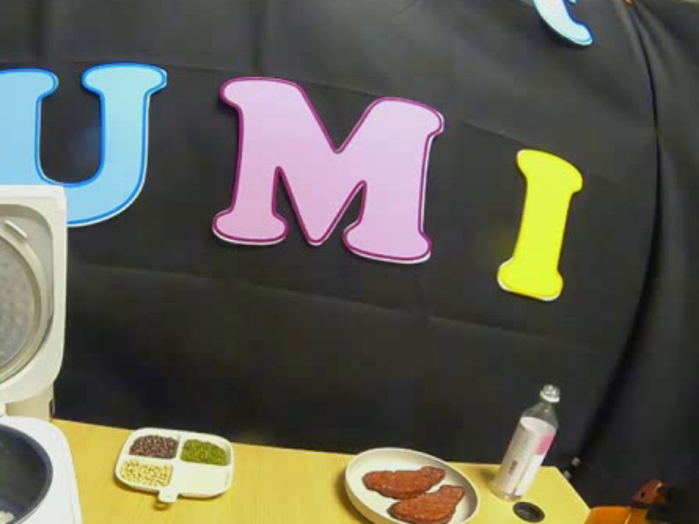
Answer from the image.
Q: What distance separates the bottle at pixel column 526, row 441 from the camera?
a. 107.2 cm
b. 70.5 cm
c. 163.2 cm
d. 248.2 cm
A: b. 70.5 cm
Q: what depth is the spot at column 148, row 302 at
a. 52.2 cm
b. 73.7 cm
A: b. 73.7 cm
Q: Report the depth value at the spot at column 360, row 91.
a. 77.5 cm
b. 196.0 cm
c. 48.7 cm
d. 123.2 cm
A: a. 77.5 cm
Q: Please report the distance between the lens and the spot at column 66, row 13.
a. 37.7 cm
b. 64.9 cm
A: b. 64.9 cm
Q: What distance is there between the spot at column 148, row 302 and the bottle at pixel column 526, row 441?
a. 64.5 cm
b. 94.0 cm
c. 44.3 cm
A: a. 64.5 cm
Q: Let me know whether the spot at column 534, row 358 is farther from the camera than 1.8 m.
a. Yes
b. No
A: b. No
